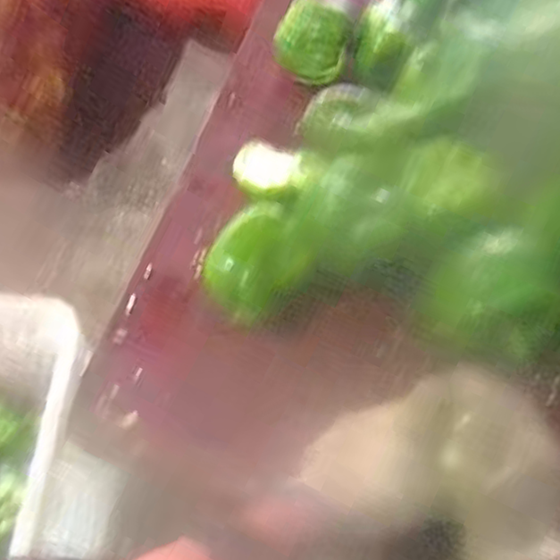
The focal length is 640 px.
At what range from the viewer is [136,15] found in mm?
1034

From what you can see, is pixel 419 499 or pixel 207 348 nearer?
pixel 419 499

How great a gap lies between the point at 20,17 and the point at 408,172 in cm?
69.6

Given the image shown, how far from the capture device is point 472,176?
528 millimetres

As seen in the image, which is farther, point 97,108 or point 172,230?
point 97,108

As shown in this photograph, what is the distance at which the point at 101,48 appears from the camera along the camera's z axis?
1025mm

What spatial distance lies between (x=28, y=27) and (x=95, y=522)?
766 mm

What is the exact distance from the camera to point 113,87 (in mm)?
1051

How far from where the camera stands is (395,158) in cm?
54.2

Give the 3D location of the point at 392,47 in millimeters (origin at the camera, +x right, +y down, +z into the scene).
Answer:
(107, -219, 616)

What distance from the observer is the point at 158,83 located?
1.08 meters

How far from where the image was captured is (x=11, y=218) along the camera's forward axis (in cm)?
102.3

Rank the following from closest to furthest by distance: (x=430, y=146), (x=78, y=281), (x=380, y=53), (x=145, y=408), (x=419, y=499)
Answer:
(x=419, y=499) → (x=145, y=408) → (x=430, y=146) → (x=380, y=53) → (x=78, y=281)

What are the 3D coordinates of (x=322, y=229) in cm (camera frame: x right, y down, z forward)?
(3.4, -3.9, 51.0)

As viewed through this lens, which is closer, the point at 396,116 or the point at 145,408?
the point at 145,408

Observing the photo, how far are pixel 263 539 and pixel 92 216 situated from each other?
775 mm

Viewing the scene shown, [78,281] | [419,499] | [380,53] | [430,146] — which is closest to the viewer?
[419,499]

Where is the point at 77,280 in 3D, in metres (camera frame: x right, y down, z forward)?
(-0.310, 0.001, 1.003)

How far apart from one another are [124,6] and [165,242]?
0.60 meters

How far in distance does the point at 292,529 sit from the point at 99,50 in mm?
879

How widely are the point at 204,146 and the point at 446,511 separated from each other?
1.320ft

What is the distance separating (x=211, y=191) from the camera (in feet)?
1.97

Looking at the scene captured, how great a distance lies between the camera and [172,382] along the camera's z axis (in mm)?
517
